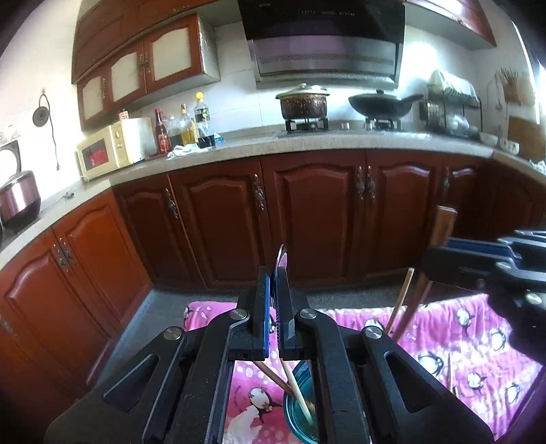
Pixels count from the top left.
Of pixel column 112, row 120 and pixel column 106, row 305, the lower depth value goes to pixel column 106, row 305.
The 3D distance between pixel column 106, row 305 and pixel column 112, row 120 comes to 120.0 cm.
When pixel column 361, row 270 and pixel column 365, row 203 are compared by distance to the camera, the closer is pixel column 365, row 203.
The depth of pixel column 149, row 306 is 107.0 cm.
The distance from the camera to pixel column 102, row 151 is 93.3 cm.
